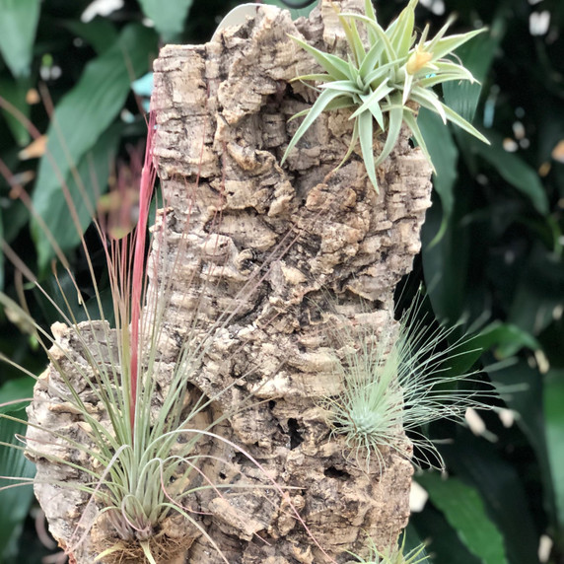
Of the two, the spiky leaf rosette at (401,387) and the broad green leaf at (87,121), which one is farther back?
The broad green leaf

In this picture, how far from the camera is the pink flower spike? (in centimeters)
Approximately 52.2 centimetres

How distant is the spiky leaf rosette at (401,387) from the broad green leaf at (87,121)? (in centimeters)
Approximately 41.5 centimetres

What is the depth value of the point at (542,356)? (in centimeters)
Approximately 107.7 centimetres

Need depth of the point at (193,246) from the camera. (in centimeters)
Approximately 54.6 centimetres

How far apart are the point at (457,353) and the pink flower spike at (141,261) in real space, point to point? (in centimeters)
Approximately 19.6 centimetres

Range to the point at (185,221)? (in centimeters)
Approximately 55.0 centimetres

